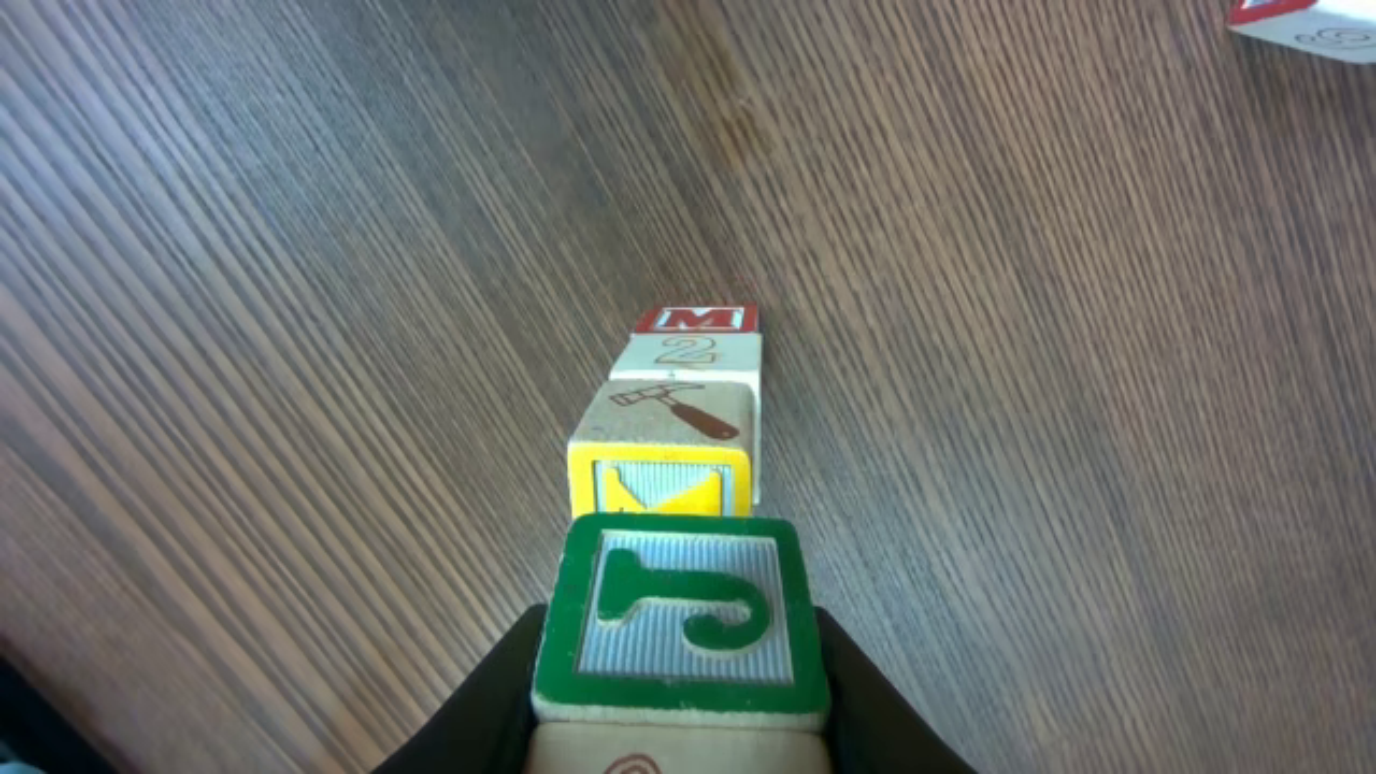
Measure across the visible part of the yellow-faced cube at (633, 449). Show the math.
True size ≈ 2.9 cm
Edges: (570, 449), (751, 449)
Size in the image = 751 - 570 = 181 px
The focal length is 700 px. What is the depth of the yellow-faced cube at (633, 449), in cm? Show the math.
Depth = focal length * true size / size in the image = 700 * 2.9 / 181 = 11.2 cm
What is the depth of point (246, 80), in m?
0.19
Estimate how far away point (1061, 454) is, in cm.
19.8
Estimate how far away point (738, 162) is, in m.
0.18
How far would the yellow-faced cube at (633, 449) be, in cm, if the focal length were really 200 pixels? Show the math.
Depth = focal length * true size / size in the image = 200 * 2.9 / 181 = 3.2 cm
